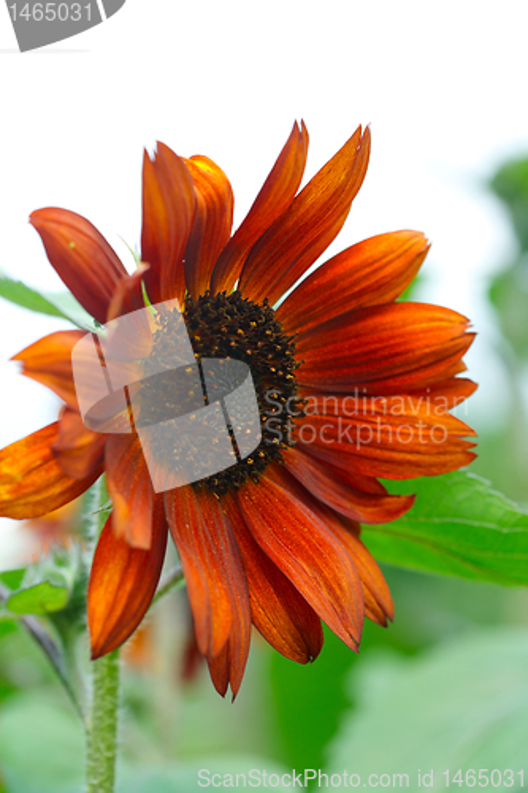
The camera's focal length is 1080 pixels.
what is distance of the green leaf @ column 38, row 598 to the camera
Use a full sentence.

The green leaf @ column 38, row 598 sits 26.5 cm from the camera.

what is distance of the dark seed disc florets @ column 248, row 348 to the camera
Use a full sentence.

The dark seed disc florets @ column 248, row 348 sits 29.3 cm from the camera.

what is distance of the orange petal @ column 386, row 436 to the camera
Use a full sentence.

The orange petal @ column 386, row 436 sits 27.8 cm from the camera.

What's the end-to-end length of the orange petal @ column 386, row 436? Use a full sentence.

The span of the orange petal @ column 386, row 436 along its longest direction is 4.6 cm.

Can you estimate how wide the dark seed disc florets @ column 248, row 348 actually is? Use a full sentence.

The span of the dark seed disc florets @ column 248, row 348 from edge to edge is 5.3 cm.

